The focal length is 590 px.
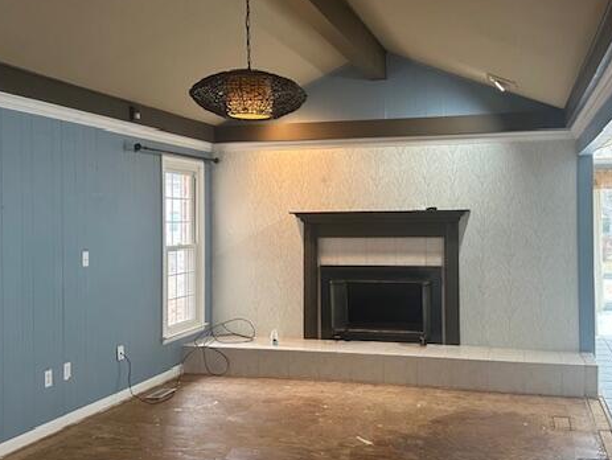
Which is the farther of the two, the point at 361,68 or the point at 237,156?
the point at 237,156

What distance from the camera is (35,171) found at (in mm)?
4240

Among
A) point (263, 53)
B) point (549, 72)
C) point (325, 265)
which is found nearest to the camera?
point (549, 72)

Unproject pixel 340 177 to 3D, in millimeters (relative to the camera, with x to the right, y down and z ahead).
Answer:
(351, -530, 5978)

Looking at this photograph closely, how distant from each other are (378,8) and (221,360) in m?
3.60

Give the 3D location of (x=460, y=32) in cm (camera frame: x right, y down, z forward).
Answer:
(106, -135, 397)

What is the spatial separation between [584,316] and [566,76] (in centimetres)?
231

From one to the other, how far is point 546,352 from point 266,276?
2.84m

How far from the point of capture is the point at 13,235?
13.4 ft

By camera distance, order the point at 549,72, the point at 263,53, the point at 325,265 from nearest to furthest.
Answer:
the point at 549,72, the point at 263,53, the point at 325,265

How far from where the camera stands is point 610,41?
2.74m

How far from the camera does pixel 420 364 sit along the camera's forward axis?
5320mm

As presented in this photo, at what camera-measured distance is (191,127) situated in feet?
19.6

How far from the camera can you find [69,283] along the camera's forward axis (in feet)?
14.9

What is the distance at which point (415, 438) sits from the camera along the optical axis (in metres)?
4.08

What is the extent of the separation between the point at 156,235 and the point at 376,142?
2295 millimetres

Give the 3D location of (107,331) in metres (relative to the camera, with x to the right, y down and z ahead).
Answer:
(-1.61, 0.82, 4.96)

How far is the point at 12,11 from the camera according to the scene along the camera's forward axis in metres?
3.36

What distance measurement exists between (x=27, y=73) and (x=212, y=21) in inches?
50.8

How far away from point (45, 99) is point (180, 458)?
2.62 m

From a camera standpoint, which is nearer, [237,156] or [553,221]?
[553,221]

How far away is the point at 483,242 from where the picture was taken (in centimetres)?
555
